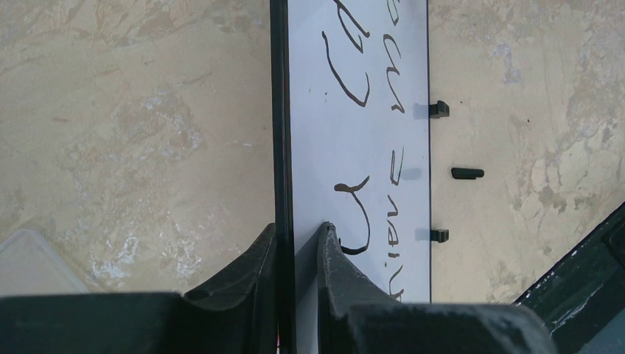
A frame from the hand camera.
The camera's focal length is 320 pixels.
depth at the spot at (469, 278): 41.3 cm.
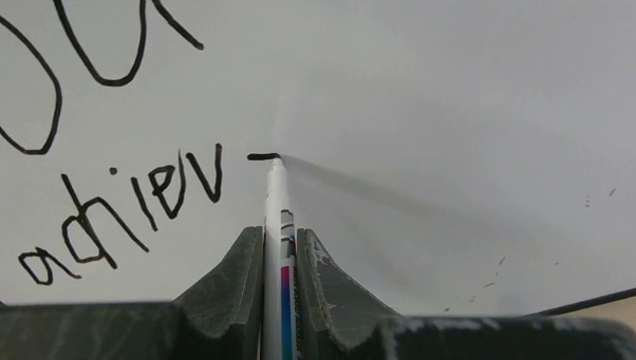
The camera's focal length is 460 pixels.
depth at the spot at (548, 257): 23.2 cm.
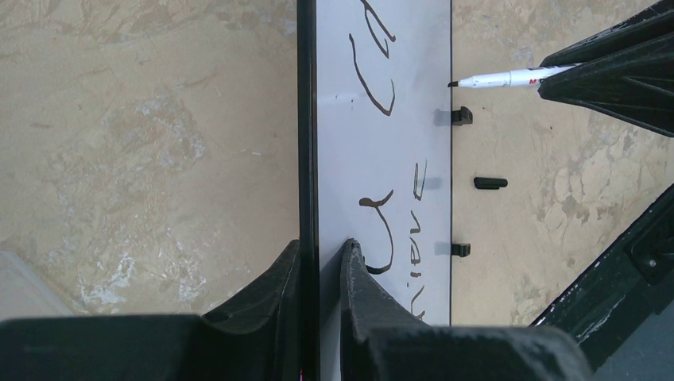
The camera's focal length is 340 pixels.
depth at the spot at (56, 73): 31.0 cm.
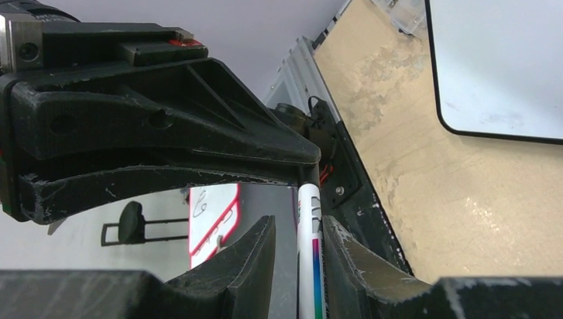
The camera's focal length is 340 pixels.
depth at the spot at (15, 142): 12.1 cm.
